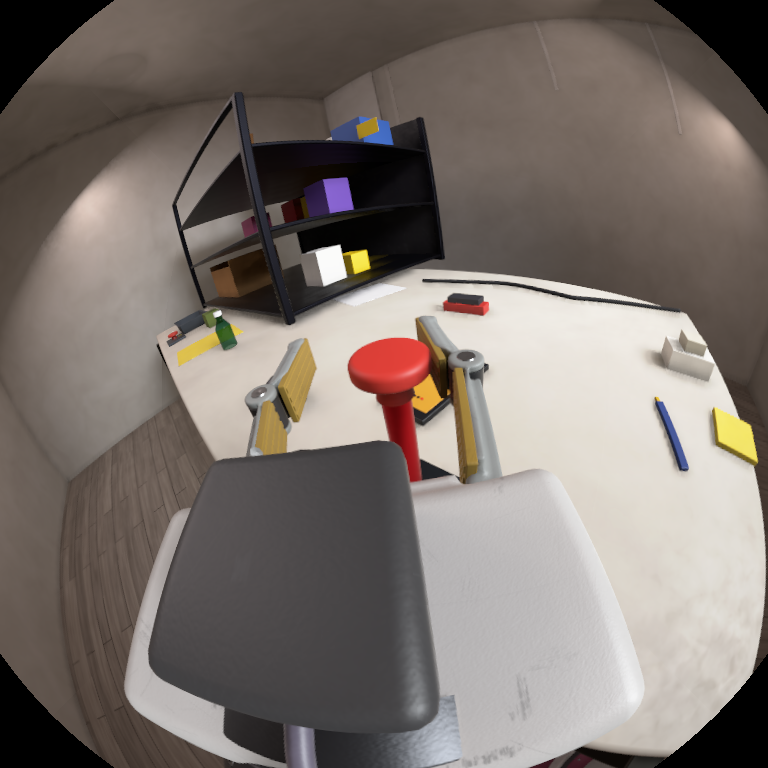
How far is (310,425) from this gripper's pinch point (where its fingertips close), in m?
0.336

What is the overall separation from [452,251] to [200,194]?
104.32 inches

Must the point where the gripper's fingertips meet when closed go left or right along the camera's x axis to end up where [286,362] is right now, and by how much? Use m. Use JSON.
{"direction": "left", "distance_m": 0.042}

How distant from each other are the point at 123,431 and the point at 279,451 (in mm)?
3164

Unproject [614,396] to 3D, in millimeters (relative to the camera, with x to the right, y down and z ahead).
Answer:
(411, 22, 387)

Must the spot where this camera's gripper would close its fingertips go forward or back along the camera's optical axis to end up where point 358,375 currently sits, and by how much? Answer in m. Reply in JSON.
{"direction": "back", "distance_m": 0.038}

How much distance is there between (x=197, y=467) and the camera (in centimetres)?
151.7

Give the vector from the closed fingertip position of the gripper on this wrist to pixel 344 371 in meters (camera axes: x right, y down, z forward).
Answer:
(-0.074, -0.010, 0.439)

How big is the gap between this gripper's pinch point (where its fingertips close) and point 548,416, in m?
0.354

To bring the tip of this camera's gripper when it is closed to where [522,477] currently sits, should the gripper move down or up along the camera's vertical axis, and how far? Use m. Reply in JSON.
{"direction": "down", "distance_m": 0.037}

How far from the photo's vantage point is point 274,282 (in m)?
0.868

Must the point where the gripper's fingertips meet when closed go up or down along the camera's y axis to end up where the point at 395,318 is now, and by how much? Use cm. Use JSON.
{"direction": "up", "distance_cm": 17.8}

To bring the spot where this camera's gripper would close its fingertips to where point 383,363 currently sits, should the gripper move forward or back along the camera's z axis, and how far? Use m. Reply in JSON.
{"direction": "back", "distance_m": 0.035}

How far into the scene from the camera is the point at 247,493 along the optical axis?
0.032 meters

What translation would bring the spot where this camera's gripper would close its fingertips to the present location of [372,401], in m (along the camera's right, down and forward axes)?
(-0.008, 0.049, 0.332)

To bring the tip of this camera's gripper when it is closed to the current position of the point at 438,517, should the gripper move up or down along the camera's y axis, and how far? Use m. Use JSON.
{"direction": "down", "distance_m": 0.042}

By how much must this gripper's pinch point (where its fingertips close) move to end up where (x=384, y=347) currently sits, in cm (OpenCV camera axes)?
(1.3, -0.2, -2.1)

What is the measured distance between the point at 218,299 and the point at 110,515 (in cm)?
181.3

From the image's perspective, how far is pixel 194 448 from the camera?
5.526 ft

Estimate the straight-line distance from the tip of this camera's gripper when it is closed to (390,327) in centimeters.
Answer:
62.0
